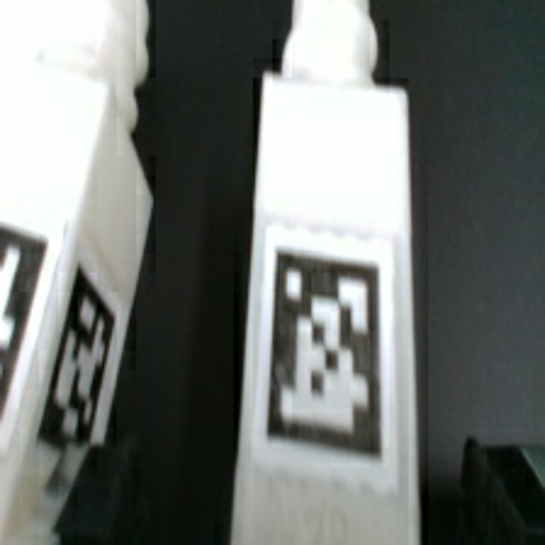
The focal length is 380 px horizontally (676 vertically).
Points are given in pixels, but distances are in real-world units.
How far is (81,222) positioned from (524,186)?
12.0cm

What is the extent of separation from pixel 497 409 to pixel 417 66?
6.3 cm

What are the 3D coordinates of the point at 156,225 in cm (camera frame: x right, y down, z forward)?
(-3.5, -0.7, 11.2)

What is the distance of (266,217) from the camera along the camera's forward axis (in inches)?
3.20

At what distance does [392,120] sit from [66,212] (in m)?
0.071

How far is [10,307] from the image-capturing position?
0.075 m

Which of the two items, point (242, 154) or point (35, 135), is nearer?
point (35, 135)

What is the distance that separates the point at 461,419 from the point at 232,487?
0.196 feet

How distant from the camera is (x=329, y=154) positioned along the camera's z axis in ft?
0.278

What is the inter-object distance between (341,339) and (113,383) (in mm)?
63

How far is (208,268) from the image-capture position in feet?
0.358

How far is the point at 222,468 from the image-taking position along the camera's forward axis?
9.8 centimetres

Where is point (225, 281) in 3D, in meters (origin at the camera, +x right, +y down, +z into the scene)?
(-0.015, 0.002, 0.109)

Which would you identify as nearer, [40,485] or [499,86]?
[40,485]

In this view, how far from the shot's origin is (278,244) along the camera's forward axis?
80 millimetres

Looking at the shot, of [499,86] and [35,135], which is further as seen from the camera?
[499,86]

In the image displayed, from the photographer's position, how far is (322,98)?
88 mm

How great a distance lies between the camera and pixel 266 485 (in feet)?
0.229

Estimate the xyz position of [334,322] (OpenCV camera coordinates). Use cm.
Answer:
(1.2, 0.6, 7.6)

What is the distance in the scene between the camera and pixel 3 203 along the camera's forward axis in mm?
80

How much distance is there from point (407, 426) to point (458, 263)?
0.162 feet
